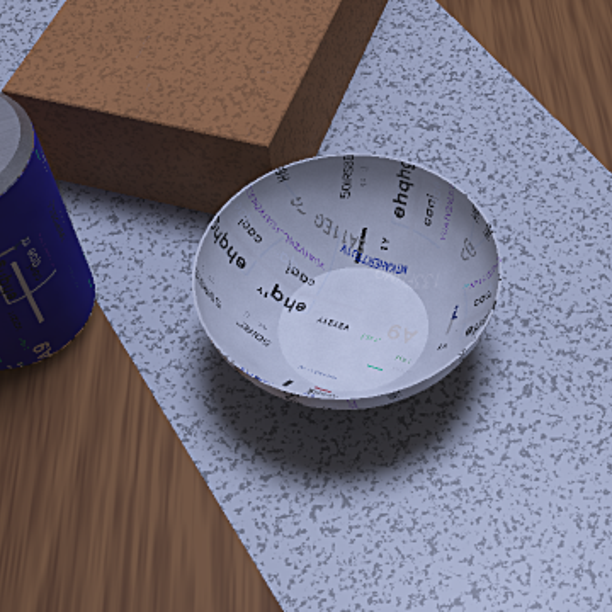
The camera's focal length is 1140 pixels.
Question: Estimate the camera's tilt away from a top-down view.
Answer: approximately 36°

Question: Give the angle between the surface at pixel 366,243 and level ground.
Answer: approximately 44°

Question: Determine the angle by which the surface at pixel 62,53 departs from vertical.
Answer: approximately 90°

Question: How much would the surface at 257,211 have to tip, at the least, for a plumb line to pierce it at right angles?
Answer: approximately 66°

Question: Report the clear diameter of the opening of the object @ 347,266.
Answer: approximately 12.9 centimeters

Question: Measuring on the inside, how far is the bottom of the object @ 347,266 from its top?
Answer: approximately 4.5 centimeters

